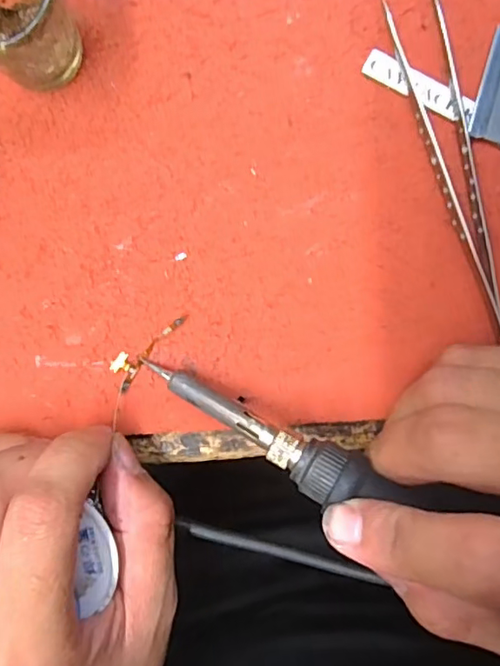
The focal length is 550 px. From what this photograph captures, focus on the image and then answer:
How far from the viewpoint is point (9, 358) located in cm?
19.7

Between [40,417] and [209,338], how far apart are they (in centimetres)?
6.9

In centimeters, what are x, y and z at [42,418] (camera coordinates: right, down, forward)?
(-7.7, 3.2, 20.0)

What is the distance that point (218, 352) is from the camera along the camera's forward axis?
20.2cm

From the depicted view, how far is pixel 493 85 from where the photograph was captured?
0.638ft

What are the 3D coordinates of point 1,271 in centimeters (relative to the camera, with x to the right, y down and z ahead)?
(-9.0, -2.2, 19.4)

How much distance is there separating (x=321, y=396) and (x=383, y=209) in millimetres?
72

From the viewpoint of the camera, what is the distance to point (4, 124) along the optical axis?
0.619 ft

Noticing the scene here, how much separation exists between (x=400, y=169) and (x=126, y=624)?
182mm

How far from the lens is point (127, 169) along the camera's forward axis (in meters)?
0.193

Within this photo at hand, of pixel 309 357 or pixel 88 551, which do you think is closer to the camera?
pixel 88 551

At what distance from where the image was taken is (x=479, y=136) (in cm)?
19.5

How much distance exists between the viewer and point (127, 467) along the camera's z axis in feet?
0.619

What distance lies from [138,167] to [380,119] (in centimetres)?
8.7

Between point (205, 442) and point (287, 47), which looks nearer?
point (287, 47)

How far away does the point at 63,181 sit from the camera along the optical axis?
0.629 ft

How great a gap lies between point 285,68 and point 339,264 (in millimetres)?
71

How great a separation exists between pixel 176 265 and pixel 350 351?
0.233 ft

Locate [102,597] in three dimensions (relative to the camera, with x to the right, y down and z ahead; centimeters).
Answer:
(-5.0, 8.9, 18.3)

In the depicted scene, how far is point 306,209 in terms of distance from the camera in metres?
0.198
